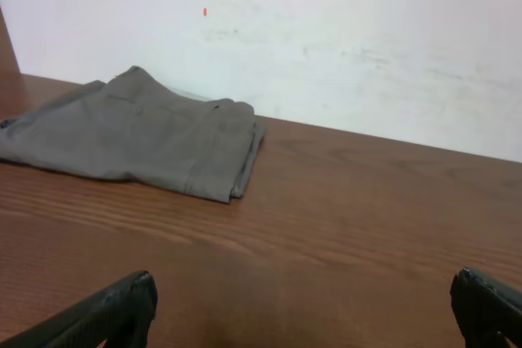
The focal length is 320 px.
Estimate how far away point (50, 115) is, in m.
0.41
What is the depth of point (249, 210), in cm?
37.6
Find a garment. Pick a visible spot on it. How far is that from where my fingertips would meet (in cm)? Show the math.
Where the fingertips would meet: at (301, 285), depth ~ 9.5 cm
Garment: at (121, 130), depth ~ 42.3 cm
Forward = object depth - fingertip depth = 42.3 - 9.5 = 32.8 cm
Right of the fingertips ~ -24.8 cm
Down from the fingertips ~ -9.3 cm
Distance = sqrt(forward**2 + right**2 + down**2) = sqrt(32.8**2 + (-24.8)**2 + (-9.3)**2) = 42.2 cm
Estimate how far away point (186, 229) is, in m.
0.33
